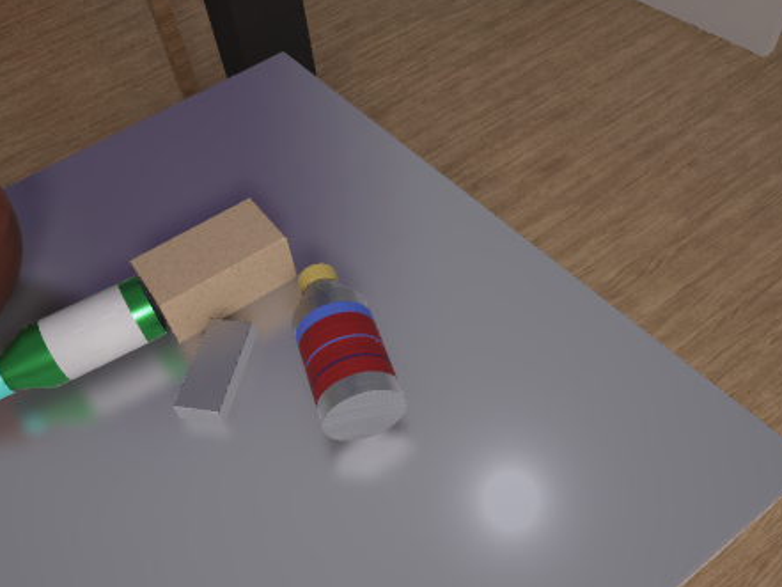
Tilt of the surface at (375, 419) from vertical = 0°
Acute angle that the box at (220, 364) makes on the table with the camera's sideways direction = 80°
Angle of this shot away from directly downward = 40°
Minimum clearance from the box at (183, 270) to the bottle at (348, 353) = 3.2 cm
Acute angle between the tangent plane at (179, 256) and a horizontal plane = 0°
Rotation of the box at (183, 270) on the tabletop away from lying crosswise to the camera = 35°
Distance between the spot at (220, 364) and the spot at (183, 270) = 8.0 cm
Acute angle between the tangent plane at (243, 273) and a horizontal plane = 89°
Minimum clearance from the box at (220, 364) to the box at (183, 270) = 0.7 cm
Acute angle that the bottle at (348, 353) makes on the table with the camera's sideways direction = 72°
